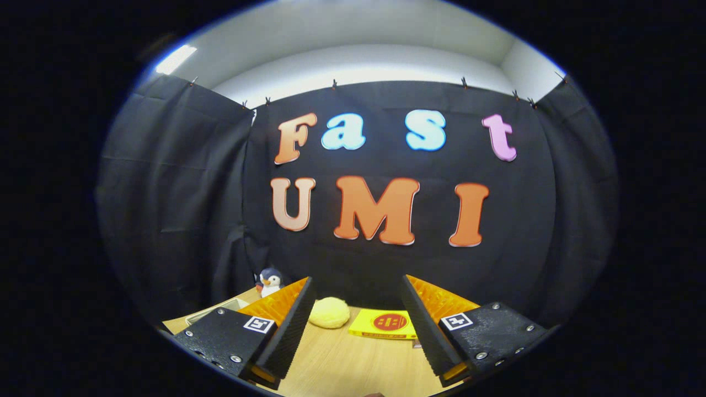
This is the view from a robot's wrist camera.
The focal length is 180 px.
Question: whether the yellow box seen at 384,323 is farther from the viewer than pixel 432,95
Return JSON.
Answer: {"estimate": false}

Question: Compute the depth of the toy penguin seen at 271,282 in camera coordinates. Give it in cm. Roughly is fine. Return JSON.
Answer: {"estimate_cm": 62}

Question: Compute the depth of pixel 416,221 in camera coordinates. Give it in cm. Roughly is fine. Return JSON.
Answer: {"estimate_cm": 73}

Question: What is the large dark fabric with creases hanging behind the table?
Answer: A black curtain backdrop

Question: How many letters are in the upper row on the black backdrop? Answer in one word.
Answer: Four

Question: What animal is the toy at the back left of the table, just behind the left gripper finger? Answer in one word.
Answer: Penguin

